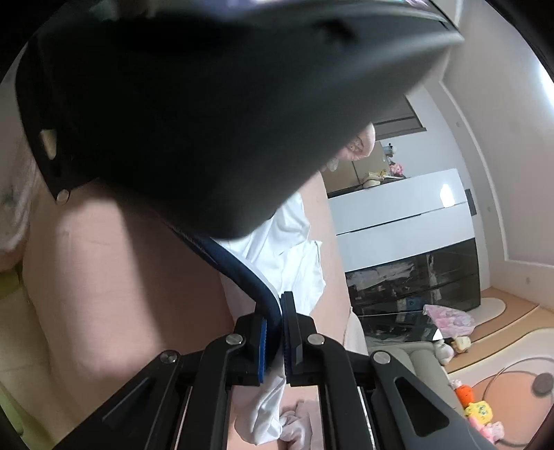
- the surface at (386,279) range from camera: 6.0 feet
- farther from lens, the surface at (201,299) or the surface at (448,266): the surface at (448,266)
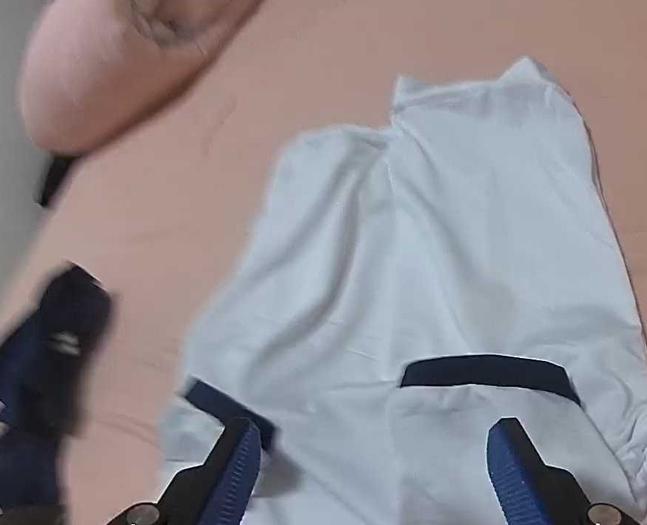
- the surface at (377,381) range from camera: 0.8 feet
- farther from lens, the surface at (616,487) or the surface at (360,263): the surface at (360,263)
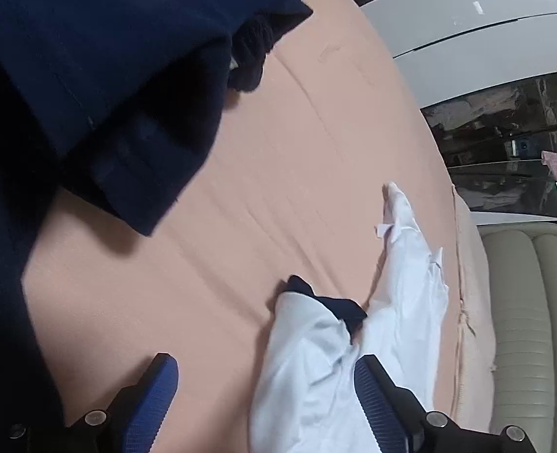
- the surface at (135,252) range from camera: 0.4 feet
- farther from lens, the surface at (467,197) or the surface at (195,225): the surface at (467,197)
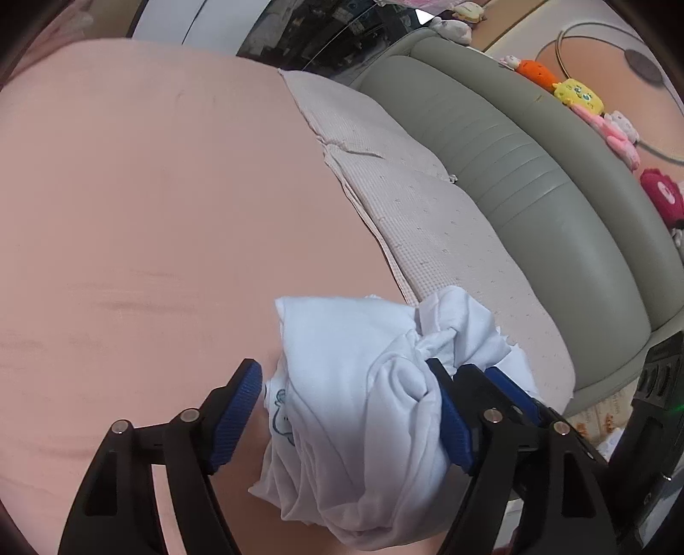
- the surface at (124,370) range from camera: 0.5 feet
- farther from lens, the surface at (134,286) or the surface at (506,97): the surface at (506,97)
